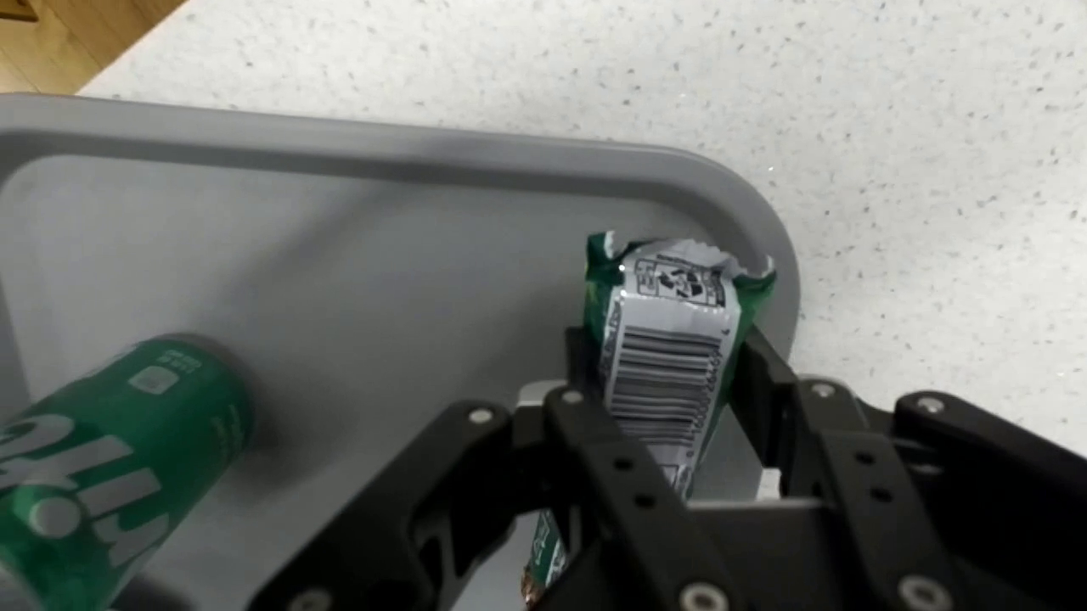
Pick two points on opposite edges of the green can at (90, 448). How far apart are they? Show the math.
True span ≈ 5.4 cm
Edges: (37, 403), (178, 524)
Span in the image = √((178 − 37)² + (524 − 403)²) = 186 px
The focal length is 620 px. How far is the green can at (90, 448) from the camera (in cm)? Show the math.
Distance from the camera = focal length × true span ÷ span in the image = 620 × 5.4 ÷ 186 = 18.0 cm
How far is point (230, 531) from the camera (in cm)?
26.7
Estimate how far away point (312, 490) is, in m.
0.26
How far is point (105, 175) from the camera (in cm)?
21.3
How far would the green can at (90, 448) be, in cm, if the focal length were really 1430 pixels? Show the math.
Distance from the camera = focal length × true span ÷ span in the image = 1430 × 5.4 ÷ 186 = 41.5 cm
